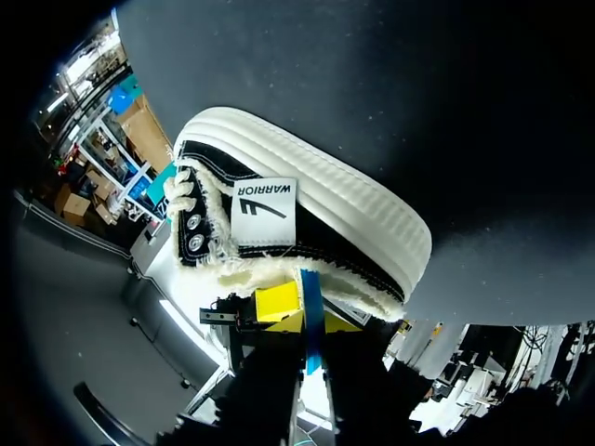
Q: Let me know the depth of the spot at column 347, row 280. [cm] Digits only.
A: 9.3
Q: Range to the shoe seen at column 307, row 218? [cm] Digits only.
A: 9.7
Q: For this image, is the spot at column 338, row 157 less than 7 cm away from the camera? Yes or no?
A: No
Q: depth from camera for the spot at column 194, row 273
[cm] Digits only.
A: 9.1
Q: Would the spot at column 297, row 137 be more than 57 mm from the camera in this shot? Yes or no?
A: Yes
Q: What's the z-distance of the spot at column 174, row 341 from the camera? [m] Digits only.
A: 2.006
